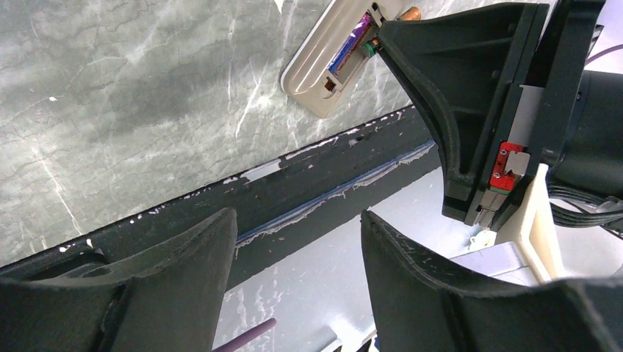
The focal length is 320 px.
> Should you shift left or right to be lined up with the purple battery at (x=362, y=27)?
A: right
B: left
A
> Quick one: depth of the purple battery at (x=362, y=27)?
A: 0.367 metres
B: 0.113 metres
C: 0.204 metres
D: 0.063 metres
C
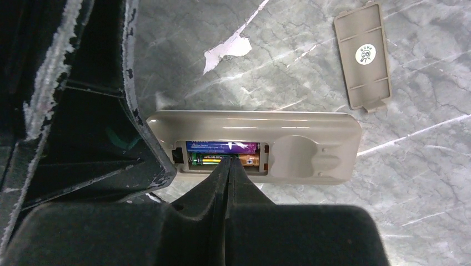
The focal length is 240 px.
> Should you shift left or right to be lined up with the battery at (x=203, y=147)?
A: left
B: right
A
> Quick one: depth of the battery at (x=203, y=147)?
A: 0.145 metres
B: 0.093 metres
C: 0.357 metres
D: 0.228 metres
A
